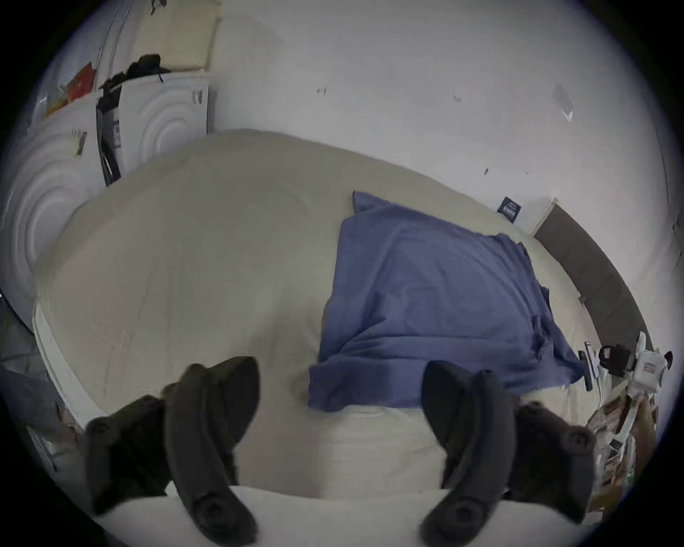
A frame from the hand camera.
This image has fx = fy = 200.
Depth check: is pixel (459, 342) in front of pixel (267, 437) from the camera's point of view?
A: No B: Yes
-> A
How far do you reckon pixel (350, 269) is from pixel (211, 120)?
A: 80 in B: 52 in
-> B
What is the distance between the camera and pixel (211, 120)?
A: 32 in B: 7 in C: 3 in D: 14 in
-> A
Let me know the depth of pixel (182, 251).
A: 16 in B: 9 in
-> B
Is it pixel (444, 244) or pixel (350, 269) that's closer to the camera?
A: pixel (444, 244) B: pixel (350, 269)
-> B
